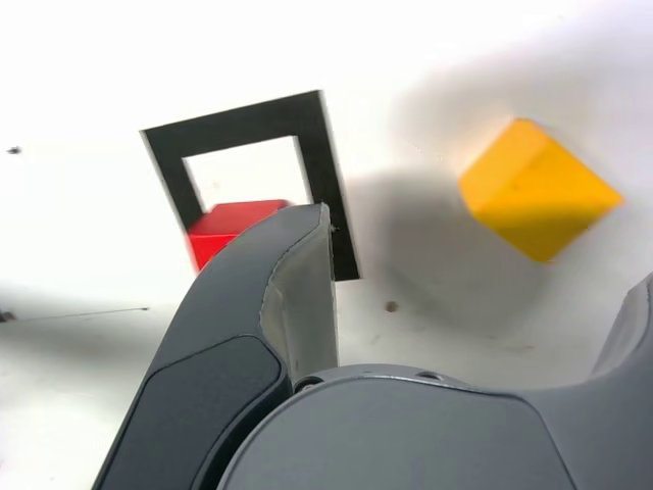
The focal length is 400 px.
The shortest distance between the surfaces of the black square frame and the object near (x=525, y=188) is 2.3 inches.
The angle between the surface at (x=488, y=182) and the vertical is 0°.
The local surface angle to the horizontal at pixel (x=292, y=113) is 1°.
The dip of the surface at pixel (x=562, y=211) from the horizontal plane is 1°.
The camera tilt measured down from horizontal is 60°.
